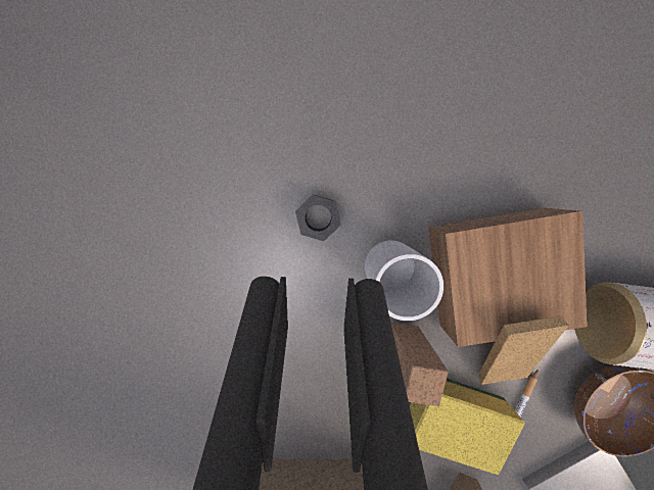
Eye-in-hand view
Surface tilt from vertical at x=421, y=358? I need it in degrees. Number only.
0
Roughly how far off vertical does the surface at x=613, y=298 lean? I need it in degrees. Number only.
0
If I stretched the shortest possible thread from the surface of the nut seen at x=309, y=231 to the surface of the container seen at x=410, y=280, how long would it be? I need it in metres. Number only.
0.040
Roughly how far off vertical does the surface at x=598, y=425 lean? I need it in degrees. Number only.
52
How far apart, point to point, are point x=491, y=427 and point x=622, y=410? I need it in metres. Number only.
0.166
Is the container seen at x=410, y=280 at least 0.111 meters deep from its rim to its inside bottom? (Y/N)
N.
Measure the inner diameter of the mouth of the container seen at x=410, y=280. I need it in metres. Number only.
0.048
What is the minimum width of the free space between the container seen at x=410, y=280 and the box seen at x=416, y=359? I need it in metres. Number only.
0.033
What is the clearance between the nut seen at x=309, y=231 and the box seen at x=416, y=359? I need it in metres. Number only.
0.112
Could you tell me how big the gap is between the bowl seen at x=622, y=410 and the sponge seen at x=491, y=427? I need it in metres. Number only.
0.060
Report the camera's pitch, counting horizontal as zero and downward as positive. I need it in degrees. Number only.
80
